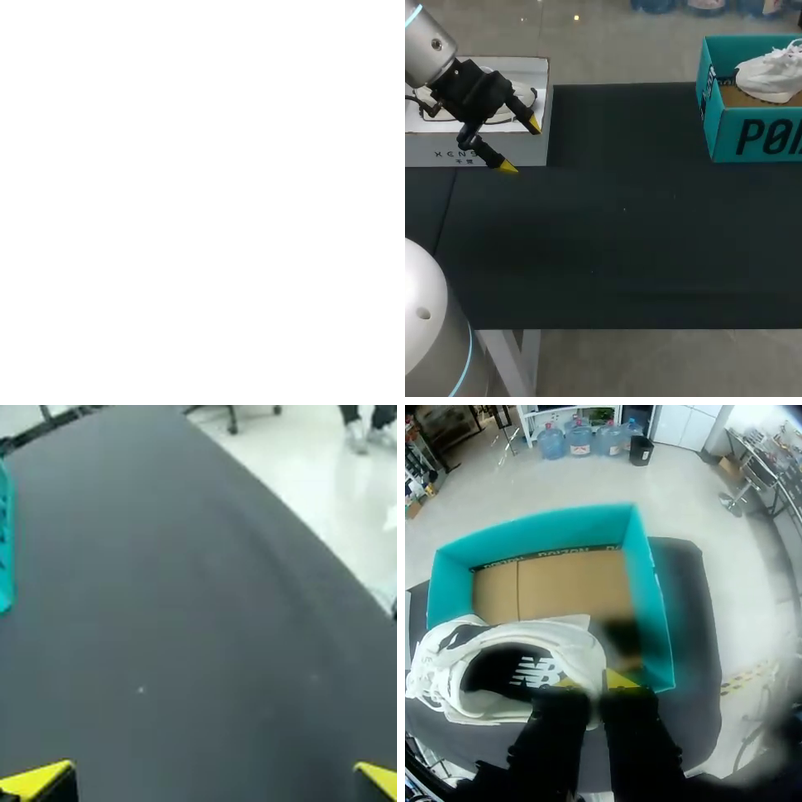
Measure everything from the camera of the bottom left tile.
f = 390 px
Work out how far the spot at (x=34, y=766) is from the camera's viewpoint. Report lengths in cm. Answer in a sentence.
The depth of the spot at (x=34, y=766) is 35.1 centimetres.

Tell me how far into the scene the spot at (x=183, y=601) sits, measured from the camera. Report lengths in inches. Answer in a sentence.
From the viewpoint of this photo, the spot at (x=183, y=601) is 17.5 inches away.

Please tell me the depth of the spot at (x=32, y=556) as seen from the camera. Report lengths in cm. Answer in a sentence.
From the viewpoint of this photo, the spot at (x=32, y=556) is 56.7 centimetres away.

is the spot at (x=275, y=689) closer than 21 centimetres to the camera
no

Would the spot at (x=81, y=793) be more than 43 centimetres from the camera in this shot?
no

